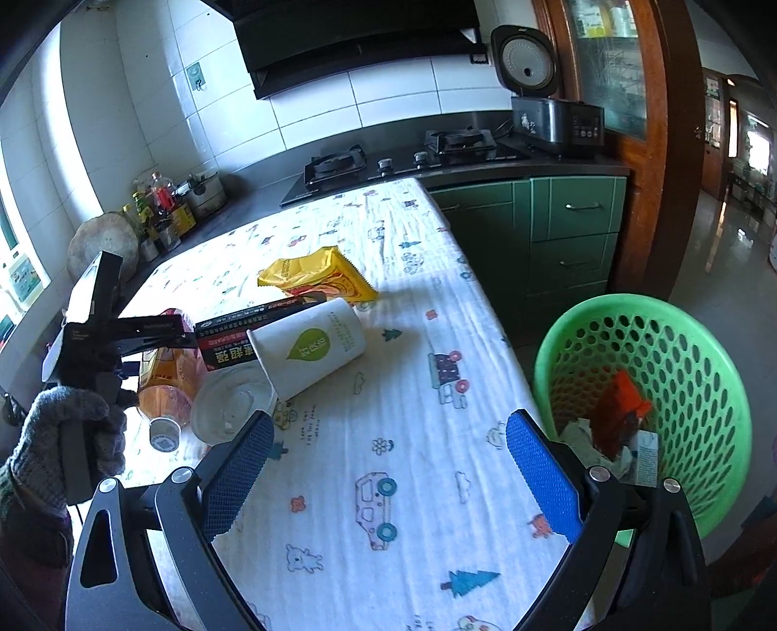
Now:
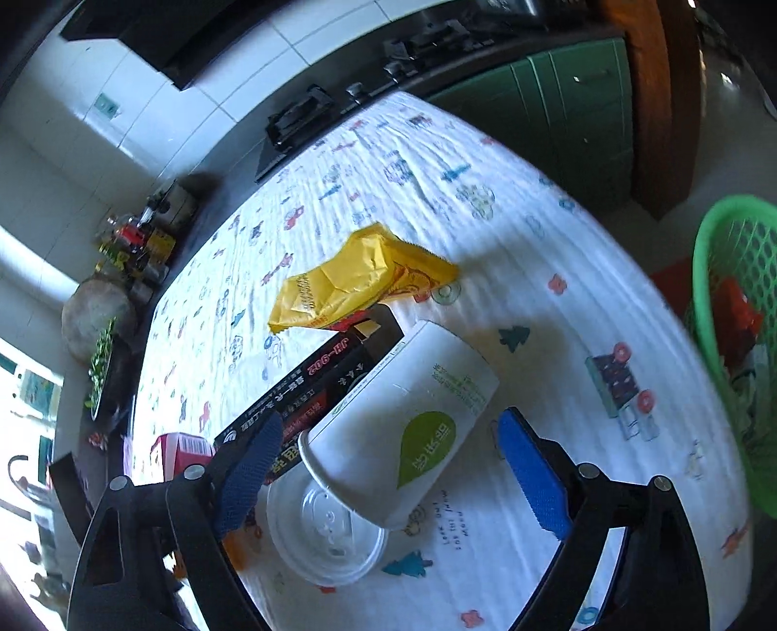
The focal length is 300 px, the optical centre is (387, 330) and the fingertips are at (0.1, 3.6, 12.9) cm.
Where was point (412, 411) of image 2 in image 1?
[310, 326]
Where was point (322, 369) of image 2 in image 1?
[276, 308]
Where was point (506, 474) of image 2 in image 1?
[354, 403]
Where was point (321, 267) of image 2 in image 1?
[299, 258]
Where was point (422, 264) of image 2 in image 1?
[352, 277]
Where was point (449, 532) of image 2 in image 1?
[306, 432]
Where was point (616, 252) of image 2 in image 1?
[481, 305]
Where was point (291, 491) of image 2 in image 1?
[227, 382]
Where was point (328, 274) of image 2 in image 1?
[301, 263]
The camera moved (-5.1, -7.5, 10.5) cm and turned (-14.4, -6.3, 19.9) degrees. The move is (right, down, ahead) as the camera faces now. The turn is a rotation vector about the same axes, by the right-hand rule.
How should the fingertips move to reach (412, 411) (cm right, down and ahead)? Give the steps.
Match in image 1: (310, 326)
Lens distortion: small
With the camera's turn undone = (310, 326) rotated by (14.4, 6.3, -19.9) degrees = (333, 273)
Disparity in y = 273 − 411 = -138 px
Pixels from centre = 273 − 330 = -57 px
Depth = (focal length × move down − pixels from centre × move ahead) ÷ disparity = (300 × (-7.5) − (-57) × 10.5) ÷ (-138) = (-2250 − (-598.5)) ÷ (-138) = -1651.5 ÷ (-138) = 12.0 cm
Right of the camera = (x − centre x) × depth ÷ focal length = (412 − 387) × 12.0 ÷ 300 = 1.0 cm
Down from the camera = (y − centre y) × depth ÷ focal length = (411 − 330) × 12.0 ÷ 300 = 3.2 cm
Offset = (right, down, depth) − fingertips = (1.0, 3.2, 12.0) − (0.1, 3.6, 12.9) = (0.9, -0.4, -0.9) cm
Between the fingers? yes
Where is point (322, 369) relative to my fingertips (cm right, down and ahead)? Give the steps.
Match in image 1: (276, 308)
Lens distortion: small
With the camera's turn undone = (276, 308) rotated by (14.4, 6.3, -19.9) degrees = (295, 267)
Disparity in y = 267 − 369 = -102 px
Pixels from centre = 267 − 330 = -63 px
Depth = (focal length × move down − pixels from centre × move ahead) ÷ disparity = (300 × (-7.5) − (-63) × 10.5) ÷ (-102) = (-2250 − (-661.5)) ÷ (-102) = -1588.5 ÷ (-102) = 15.6 cm
Right of the camera = (x − centre x) × depth ÷ focal length = (322 − 387) × 15.6 ÷ 300 = -3.4 cm
Down from the camera = (y − centre y) × depth ÷ focal length = (369 − 330) × 15.6 ÷ 300 = 2.0 cm
Offset = (right, down, depth) − fingertips = (-3.4, 2.0, 15.6) − (0.1, 3.6, 12.9) = (-3.5, -1.6, 2.7) cm
Between the fingers? no
